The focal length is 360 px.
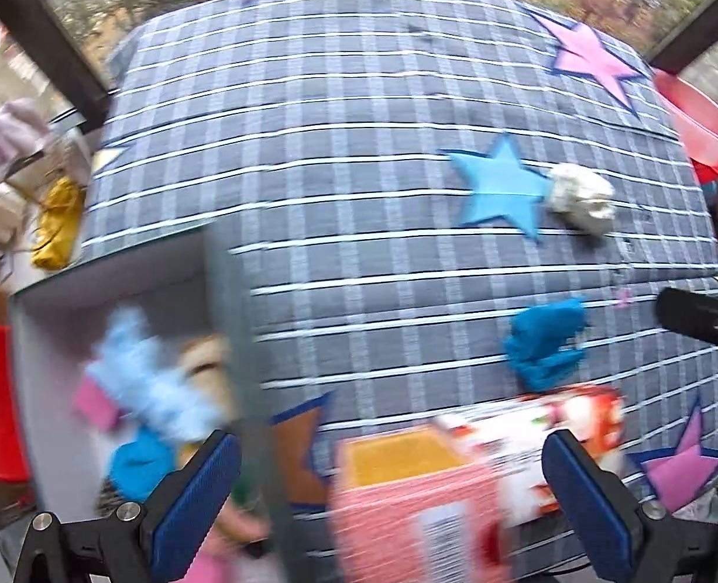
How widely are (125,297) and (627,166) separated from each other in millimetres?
539

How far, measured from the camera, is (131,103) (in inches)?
12.47

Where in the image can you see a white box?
(31, 377)

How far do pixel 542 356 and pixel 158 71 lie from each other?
0.51m

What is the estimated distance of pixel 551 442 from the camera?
0.09 meters

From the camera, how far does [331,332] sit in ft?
0.91

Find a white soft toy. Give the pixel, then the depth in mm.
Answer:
(580,198), 287 mm

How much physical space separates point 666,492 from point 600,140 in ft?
1.34

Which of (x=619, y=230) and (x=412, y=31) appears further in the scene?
(x=412, y=31)

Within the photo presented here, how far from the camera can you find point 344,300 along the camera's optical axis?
0.28 metres

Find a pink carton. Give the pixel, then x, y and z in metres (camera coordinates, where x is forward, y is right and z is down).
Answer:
(428,523), at (0.118, 0.026, 0.091)

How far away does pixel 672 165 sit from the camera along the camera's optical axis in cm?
31.7

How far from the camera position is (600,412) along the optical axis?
0.21m

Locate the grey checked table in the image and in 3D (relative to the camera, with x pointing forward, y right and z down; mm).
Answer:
(377, 109), at (315, 14, -176)

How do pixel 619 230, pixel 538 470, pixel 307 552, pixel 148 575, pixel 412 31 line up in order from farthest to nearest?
1. pixel 412 31
2. pixel 619 230
3. pixel 307 552
4. pixel 538 470
5. pixel 148 575

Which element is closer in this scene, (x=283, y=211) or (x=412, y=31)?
(x=283, y=211)

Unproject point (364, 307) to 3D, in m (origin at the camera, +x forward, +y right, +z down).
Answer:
(0.282, 0.004, 0.012)

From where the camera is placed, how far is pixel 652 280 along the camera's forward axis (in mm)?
288

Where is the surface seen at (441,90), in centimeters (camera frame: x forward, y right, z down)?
(32.0, 7.8, -20.8)

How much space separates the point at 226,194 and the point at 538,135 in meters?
0.31

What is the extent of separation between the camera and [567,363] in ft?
0.84

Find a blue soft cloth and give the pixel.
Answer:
[547,344]
